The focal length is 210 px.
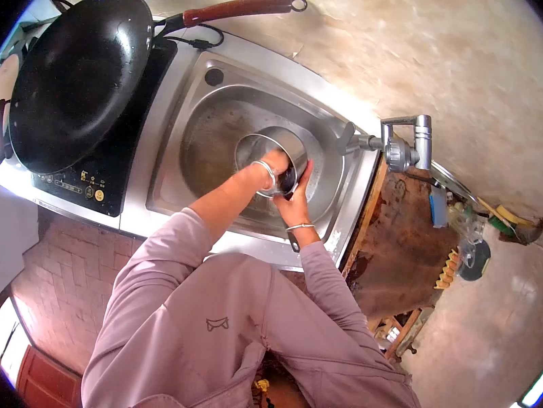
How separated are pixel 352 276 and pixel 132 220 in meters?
0.675

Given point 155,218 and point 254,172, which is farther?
point 155,218

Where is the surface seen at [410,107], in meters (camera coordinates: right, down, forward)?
(0.333, -0.237, 0.383)

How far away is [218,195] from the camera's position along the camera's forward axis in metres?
0.303

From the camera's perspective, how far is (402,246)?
0.736 metres

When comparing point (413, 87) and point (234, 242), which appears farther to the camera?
point (234, 242)

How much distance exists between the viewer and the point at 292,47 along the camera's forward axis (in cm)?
36.2

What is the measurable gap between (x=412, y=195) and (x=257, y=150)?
0.624m

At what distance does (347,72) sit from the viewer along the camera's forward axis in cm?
38.7

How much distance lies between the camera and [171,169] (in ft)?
1.252

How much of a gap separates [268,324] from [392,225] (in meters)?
0.615

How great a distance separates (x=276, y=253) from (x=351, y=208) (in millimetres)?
253

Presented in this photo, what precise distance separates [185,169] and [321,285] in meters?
0.430

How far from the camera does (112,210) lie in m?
0.313

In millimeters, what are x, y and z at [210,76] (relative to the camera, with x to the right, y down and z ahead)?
(-129, -263, 362)

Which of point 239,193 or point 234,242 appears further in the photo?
point 234,242

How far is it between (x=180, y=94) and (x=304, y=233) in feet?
1.221

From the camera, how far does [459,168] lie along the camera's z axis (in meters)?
0.537

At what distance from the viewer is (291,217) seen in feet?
1.297

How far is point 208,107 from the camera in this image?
48.1 centimetres

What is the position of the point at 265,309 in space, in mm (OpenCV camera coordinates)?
(-11, 156, 282)
